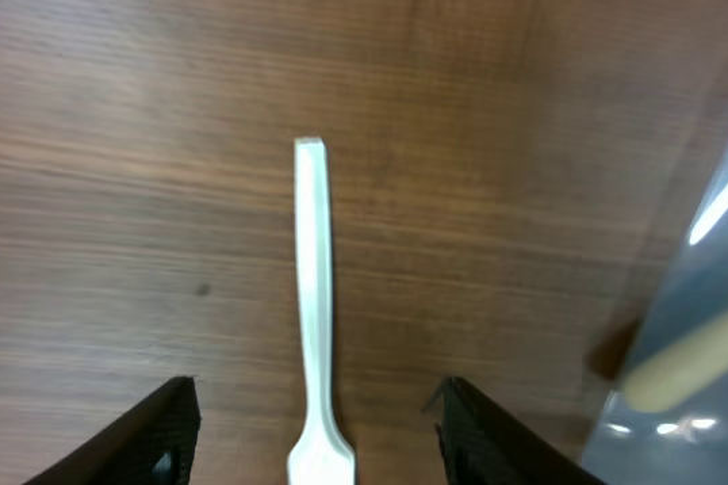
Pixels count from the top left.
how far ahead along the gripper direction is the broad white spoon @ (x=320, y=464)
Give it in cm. 4.8
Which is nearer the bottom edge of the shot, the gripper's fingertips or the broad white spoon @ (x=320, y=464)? the broad white spoon @ (x=320, y=464)
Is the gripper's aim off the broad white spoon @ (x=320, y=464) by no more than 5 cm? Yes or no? no
